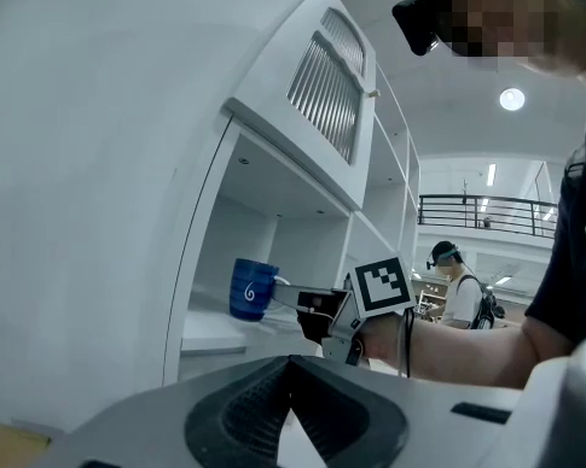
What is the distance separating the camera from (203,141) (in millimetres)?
163

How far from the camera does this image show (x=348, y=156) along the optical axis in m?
0.334

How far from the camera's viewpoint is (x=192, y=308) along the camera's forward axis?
252mm

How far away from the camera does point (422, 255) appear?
4.163 m

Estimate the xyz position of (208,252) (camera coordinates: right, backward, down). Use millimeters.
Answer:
(-194, -393, 40)

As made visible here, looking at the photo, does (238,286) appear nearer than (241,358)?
Yes

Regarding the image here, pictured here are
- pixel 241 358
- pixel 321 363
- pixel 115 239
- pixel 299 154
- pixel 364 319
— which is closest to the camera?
pixel 321 363

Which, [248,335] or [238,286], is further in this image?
[238,286]

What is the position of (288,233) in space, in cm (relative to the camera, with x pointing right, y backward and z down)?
(-1.2, -47.7, -0.2)

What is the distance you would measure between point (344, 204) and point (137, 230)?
1.070 ft

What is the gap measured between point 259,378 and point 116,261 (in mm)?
148

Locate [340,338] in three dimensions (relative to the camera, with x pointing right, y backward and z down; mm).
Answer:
(59, -194, 124)

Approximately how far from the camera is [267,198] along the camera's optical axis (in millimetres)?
378

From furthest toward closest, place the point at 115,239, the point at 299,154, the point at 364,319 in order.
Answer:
the point at 299,154
the point at 364,319
the point at 115,239

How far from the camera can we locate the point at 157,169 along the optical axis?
5.34 inches

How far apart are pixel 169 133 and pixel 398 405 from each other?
0.775ft

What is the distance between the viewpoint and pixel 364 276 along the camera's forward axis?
0.194 metres

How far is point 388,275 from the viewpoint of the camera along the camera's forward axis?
0.186m

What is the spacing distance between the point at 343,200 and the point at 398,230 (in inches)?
18.29

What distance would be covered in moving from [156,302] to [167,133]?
15.6 cm

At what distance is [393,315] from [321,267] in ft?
0.645

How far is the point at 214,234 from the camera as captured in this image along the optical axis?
1.320ft
